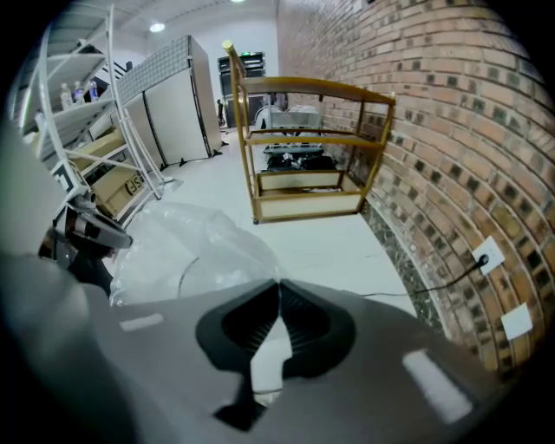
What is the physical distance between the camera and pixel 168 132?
1.344 meters

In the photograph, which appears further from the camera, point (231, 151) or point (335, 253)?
point (231, 151)

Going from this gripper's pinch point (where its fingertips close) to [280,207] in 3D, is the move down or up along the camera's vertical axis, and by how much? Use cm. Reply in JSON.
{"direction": "up", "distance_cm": 10.5}

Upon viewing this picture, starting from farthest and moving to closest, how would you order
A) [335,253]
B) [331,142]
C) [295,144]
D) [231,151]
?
[231,151]
[295,144]
[335,253]
[331,142]

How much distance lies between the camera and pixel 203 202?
92.1 cm

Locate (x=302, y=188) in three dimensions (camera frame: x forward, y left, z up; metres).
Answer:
(0.931, -0.162, 0.211)

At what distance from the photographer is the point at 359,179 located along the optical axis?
774mm

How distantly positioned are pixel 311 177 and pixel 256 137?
19.84 inches

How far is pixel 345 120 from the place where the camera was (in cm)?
78.3

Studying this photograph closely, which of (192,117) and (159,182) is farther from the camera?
(192,117)

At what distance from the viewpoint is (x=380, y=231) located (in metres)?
0.616

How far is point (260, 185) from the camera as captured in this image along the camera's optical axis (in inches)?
34.35

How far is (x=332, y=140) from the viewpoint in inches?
18.10

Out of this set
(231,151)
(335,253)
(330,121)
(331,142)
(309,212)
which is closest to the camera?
(331,142)

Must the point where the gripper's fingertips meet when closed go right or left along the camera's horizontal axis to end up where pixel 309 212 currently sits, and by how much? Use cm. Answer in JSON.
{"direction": "right", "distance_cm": 16.8}

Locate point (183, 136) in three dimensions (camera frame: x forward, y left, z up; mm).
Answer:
(1432, 1364, 1149)

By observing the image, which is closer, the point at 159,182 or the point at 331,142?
the point at 331,142

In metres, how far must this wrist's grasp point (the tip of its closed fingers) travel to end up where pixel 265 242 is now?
0.562

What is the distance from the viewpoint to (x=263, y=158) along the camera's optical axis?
5.025 feet

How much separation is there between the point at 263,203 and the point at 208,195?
62.0cm

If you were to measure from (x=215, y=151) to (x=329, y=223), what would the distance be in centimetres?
196.5

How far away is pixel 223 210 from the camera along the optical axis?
0.848 m

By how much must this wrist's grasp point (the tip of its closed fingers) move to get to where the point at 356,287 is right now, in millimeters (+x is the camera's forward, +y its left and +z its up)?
(364, -333, -243)

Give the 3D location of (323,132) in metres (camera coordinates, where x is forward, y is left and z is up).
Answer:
(0.656, -0.253, 0.492)

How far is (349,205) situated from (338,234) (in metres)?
0.184

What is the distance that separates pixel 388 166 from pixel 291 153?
960 mm

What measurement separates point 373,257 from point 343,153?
78.7 centimetres
